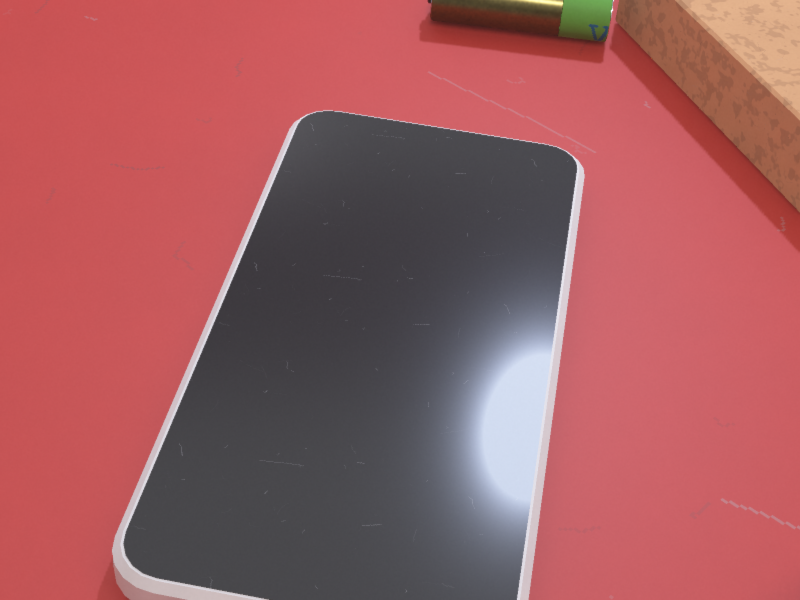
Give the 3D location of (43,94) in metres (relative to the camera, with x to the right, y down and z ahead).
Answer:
(-0.091, -0.052, 0.355)

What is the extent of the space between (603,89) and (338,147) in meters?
0.084

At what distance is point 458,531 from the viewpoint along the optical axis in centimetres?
24.6

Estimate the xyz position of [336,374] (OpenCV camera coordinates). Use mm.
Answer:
(-13, 15, 274)

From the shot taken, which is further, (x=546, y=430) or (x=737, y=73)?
(x=737, y=73)

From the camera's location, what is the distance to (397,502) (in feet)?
0.821

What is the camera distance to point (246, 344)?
0.278m

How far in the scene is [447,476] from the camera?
0.839 feet

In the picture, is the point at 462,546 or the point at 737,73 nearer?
the point at 462,546

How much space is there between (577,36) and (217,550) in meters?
0.207

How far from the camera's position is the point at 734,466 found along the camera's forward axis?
274mm

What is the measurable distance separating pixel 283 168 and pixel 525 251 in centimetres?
6.1

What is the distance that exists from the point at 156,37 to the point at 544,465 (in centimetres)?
18.2

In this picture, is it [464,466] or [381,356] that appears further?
[381,356]

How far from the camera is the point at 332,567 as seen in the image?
0.238 m

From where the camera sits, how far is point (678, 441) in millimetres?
278

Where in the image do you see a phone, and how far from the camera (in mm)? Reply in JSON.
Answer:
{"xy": [369, 378], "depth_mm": 274}

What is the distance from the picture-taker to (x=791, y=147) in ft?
1.101
